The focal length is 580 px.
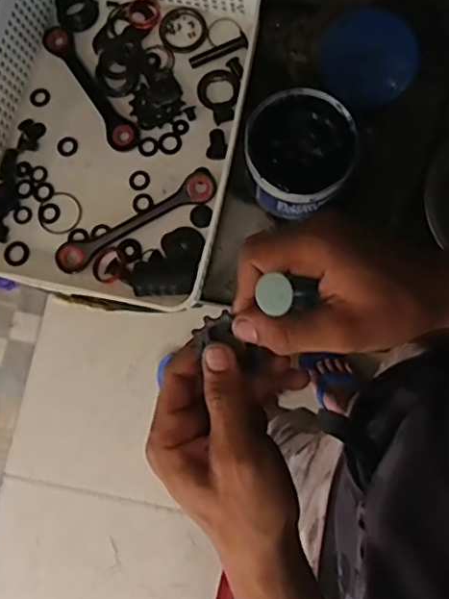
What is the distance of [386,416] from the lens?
55.3 cm

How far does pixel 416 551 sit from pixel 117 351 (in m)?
1.131

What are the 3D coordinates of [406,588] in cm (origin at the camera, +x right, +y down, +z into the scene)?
(10.1, 15.5, 35.0)

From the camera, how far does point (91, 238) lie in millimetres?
570

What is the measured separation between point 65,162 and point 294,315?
0.352 metres

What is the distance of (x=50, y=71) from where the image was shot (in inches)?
23.26

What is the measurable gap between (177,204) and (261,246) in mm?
257

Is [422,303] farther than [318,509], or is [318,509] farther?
[318,509]

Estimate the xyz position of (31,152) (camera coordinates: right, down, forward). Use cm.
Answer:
(-19.6, -15.2, 58.6)

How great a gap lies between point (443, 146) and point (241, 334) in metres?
0.364

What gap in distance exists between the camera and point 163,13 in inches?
22.91

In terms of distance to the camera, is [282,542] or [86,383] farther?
[86,383]

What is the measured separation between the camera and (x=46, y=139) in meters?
0.587

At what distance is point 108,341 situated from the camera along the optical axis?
1.427 m

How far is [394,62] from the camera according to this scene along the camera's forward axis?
0.566 metres

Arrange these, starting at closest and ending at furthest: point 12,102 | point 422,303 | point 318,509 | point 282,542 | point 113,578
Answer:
point 422,303
point 282,542
point 12,102
point 318,509
point 113,578

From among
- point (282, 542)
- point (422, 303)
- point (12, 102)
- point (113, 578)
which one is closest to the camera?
point (422, 303)

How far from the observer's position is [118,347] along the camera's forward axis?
1.430 m

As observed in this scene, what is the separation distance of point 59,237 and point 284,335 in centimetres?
32.9

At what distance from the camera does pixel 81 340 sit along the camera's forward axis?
4.721ft

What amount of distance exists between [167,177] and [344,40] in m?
0.239

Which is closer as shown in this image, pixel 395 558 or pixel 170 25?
pixel 395 558

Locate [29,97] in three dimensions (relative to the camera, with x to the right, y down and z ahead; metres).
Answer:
(-0.205, -0.214, 0.594)
